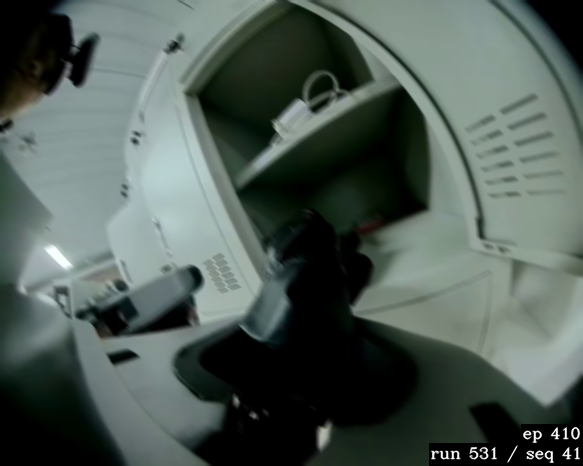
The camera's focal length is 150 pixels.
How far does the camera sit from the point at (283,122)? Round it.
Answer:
18 centimeters
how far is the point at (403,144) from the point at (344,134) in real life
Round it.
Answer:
16 centimeters
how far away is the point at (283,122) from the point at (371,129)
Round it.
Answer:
19 centimeters
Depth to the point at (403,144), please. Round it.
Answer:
26 centimeters
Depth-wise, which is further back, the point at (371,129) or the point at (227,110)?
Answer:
the point at (227,110)
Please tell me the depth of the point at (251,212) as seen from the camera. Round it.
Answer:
28 centimeters
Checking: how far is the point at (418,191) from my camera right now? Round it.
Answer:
30 centimeters
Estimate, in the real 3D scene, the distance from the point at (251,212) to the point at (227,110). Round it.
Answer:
29 centimeters
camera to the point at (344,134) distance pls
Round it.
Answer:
23 centimeters
